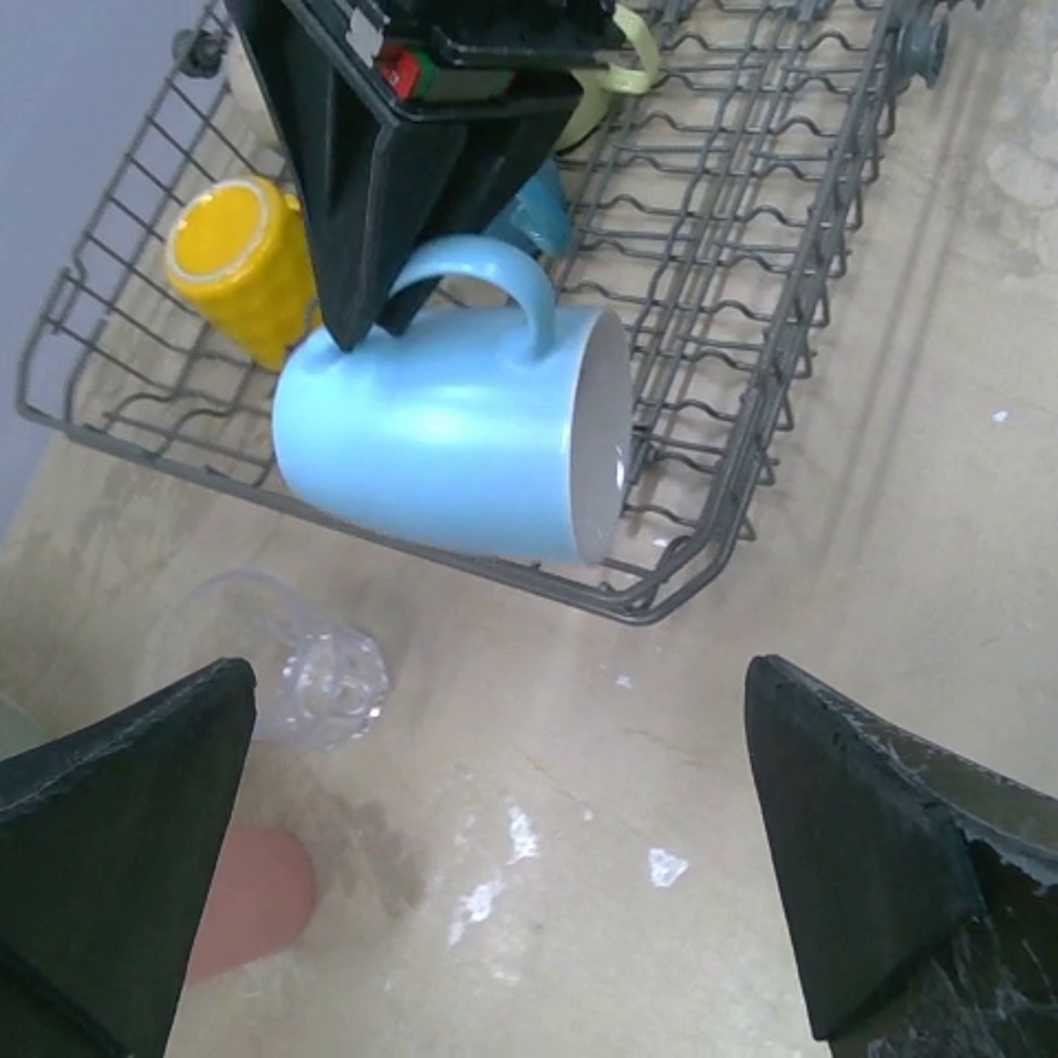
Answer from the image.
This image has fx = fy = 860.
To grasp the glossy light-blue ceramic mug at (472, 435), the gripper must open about 4.3 inches.
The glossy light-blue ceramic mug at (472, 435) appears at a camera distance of 9.5 inches.
